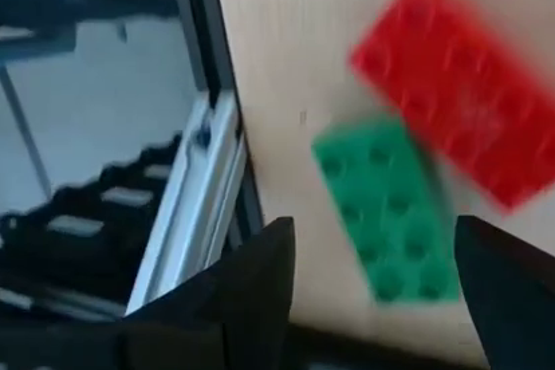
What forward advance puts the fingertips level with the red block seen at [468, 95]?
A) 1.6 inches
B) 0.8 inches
B
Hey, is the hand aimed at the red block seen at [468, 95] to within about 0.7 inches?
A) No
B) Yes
A
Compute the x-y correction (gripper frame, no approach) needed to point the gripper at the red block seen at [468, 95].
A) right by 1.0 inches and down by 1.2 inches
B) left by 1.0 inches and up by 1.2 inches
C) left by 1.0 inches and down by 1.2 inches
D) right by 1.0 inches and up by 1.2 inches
D
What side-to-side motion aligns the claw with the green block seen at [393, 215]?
right by 0.4 inches
